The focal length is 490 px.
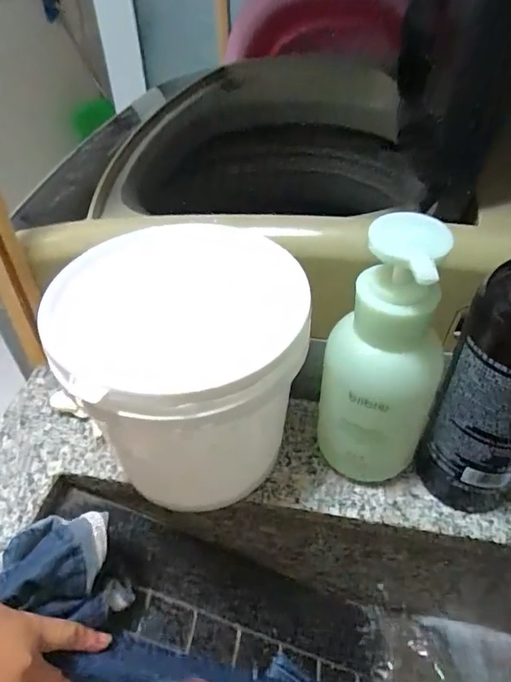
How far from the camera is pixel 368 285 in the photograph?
0.281 m

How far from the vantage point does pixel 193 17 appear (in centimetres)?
86.3

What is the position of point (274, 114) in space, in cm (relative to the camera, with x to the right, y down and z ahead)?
(2.6, -31.1, 66.8)

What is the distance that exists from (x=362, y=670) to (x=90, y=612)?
0.849ft

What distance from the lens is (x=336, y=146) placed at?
0.711 metres

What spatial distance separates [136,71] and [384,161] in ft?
2.020

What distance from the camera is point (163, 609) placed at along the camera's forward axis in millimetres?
388

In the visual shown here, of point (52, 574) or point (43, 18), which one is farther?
point (43, 18)

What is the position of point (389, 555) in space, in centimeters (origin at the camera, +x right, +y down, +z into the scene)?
(10.8, 17.3, 39.3)

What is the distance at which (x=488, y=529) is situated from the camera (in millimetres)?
344

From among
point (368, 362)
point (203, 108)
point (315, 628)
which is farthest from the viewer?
point (203, 108)

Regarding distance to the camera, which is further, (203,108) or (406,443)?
(203,108)

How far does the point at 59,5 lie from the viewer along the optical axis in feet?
5.035

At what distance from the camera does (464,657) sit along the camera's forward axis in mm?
443

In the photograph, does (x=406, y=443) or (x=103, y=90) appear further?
(x=103, y=90)

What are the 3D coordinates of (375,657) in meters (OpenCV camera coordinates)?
(0.109, 0.288, 0.444)

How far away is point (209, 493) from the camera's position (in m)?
0.337

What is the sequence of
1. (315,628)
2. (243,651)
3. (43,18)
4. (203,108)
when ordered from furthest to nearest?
(43,18), (203,108), (315,628), (243,651)

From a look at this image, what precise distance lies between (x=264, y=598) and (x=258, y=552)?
0.132 ft

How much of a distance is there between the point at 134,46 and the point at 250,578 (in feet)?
3.313

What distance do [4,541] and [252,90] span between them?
59.1cm

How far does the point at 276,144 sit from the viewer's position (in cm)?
71.2
